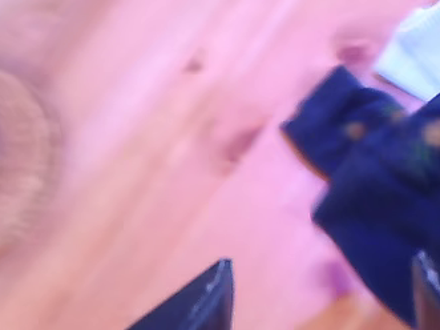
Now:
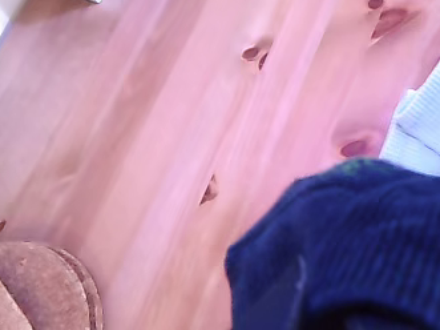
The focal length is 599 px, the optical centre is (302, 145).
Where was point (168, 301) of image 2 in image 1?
[130, 158]
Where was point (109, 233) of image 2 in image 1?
[82, 80]
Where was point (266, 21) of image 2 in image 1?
out of view
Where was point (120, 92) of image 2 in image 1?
out of view
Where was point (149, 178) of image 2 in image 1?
[134, 35]
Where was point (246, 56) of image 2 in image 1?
out of view
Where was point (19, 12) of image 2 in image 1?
out of view
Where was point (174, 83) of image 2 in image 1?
out of view
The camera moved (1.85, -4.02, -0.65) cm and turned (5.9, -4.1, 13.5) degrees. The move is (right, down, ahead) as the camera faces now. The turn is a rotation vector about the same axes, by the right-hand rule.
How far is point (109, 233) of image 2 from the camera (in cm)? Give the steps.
In image 1: (82, 80)
Lens distortion: small
With the camera's turn undone = (82, 80) rotated by (-5.9, 4.1, -13.5) degrees = (128, 189)
Shift in y = 189 - 233 = -44 px
Pixels from centre = 189 - 145 = 44 px
Depth = (focal length * move down - pixels from centre * move ahead) / shift = (599 * (-4.02) - 44 * (-0.65)) / (-44) = (-2407.98 - (-28.6)) / (-44) = -2379.38 / (-44) = 54.1 cm
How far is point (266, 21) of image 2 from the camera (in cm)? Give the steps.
In image 1: out of view, so can't triangulate
Depth ~ 59.5 cm
